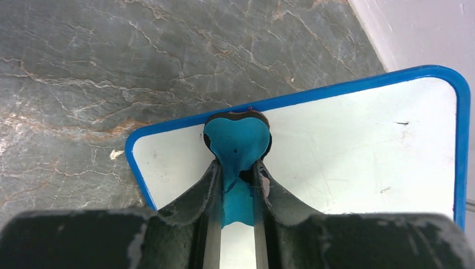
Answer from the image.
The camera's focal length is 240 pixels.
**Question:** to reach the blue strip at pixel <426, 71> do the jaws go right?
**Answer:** yes

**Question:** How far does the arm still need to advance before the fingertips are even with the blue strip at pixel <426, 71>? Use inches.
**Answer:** The fingertips would draw even with the blue strip at pixel <426, 71> after a forward move of 0.8 in.

